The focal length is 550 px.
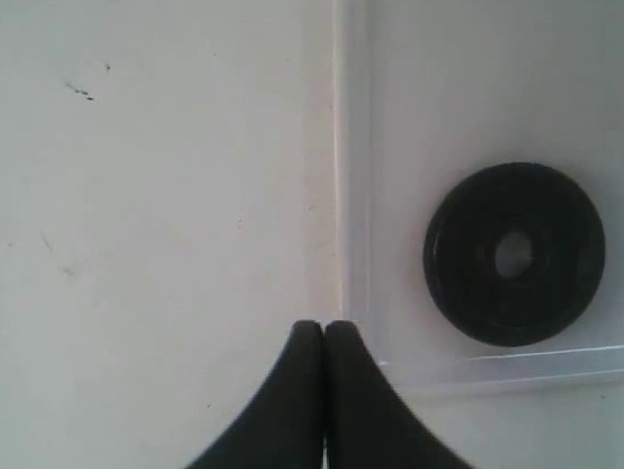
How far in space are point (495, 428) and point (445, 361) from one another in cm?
4.6

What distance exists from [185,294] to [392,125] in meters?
0.131

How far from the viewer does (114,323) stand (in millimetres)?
261

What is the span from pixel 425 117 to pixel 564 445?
18.9cm

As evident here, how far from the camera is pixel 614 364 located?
0.299 m

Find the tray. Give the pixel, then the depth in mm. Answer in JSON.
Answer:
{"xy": [347, 194], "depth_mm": 274}

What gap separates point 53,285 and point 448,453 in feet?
0.747

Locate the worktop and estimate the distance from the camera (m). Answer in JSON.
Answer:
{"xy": [127, 250], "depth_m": 0.260}

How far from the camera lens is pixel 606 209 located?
287 millimetres

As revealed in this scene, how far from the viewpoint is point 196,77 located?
26.1cm

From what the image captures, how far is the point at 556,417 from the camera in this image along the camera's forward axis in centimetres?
30.0

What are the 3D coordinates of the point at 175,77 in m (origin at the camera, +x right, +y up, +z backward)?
(-0.064, 0.074, -0.260)

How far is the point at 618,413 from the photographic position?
305 mm

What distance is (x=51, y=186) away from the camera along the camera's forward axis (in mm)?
254

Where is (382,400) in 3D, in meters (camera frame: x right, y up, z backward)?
(0.011, -0.025, -0.086)

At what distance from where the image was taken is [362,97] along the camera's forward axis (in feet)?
0.893
